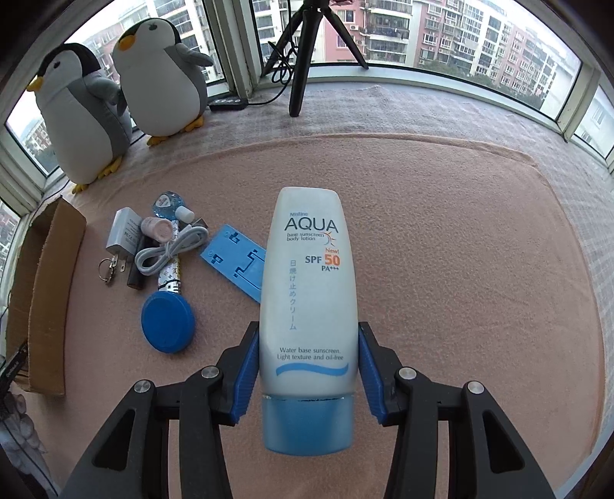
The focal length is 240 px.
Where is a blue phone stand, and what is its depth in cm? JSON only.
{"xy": [236, 261], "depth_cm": 18.4}
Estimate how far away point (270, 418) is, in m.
0.09
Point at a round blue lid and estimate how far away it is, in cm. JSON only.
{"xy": [168, 324], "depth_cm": 15.5}
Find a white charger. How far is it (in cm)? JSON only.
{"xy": [123, 236], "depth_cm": 17.8}
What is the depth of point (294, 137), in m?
0.25
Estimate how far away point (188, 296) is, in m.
0.18
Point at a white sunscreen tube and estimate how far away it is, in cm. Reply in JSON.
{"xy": [307, 292], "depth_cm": 10.7}
